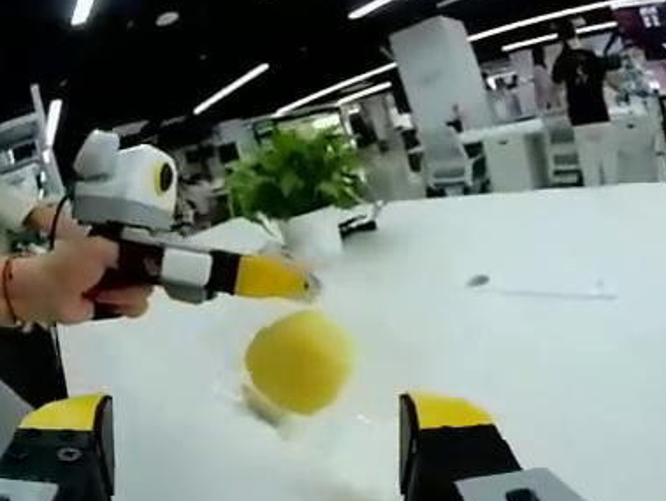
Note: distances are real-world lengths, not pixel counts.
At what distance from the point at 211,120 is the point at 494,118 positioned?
4305mm

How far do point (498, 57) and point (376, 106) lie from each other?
236.6 centimetres

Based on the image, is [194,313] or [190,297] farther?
[194,313]

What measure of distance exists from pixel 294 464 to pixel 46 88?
4.614 m

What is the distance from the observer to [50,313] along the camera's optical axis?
8.67 inches

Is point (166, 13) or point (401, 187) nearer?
point (166, 13)

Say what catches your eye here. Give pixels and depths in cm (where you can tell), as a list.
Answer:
- white table (605, 401)
- potted plant (297, 173): 82.0 cm

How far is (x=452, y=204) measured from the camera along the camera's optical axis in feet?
3.643

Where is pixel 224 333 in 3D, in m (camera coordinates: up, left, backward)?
(-0.153, 0.196, -0.647)

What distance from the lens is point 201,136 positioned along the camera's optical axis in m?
5.079

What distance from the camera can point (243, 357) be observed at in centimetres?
54.5

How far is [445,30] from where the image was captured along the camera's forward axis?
4.738m

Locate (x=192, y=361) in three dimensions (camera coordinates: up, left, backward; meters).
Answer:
(-0.187, 0.227, -0.565)

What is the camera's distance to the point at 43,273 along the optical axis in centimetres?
21.2

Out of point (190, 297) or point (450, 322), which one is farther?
point (450, 322)

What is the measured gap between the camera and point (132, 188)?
229 millimetres

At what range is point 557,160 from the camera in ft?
8.560

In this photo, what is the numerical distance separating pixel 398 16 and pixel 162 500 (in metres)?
5.913
